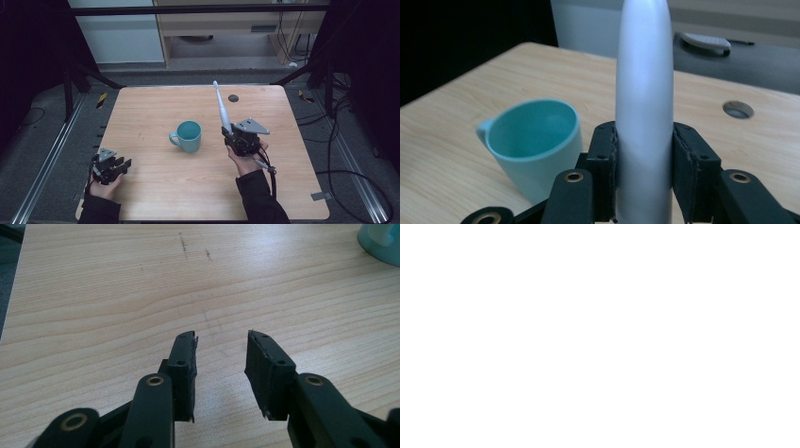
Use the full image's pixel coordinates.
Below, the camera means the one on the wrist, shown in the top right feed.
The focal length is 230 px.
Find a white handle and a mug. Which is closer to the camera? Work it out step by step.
White handle: pixel (644, 126), depth ≈ 8.8 cm
Mug: pixel (534, 144), depth ≈ 26.9 cm
Compare the depths: 8.8 < 26.9
Answer: white handle
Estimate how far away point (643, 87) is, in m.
0.088
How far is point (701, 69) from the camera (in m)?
1.554
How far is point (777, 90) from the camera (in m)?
1.358
